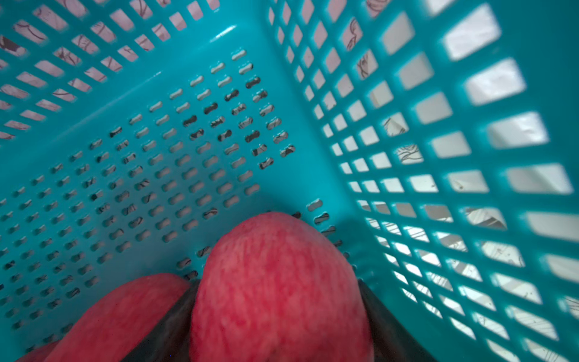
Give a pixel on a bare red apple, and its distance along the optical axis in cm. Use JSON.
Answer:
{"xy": [272, 316], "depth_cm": 6.0}

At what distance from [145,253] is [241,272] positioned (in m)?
0.098

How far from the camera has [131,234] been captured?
0.130 metres

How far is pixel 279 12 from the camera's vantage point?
10.0 cm

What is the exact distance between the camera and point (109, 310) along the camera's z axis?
8.8cm

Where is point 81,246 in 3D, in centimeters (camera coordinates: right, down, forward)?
(-12.8, 4.2, 13.1)

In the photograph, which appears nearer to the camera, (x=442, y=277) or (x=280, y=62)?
(x=442, y=277)

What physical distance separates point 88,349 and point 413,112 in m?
0.138

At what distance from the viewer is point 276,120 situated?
0.413 feet

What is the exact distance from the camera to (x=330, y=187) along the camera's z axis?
125 millimetres

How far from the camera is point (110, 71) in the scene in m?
0.116

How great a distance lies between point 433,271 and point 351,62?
87 mm

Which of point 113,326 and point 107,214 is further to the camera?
point 107,214

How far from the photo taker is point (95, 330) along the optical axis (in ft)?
0.265

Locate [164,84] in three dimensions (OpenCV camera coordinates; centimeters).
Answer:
(-7.1, -5.4, 12.6)

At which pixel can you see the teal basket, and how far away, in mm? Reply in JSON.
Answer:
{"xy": [176, 63], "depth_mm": 125}

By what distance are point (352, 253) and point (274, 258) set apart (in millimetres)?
79

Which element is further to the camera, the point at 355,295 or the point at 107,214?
the point at 107,214

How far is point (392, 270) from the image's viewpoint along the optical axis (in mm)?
117
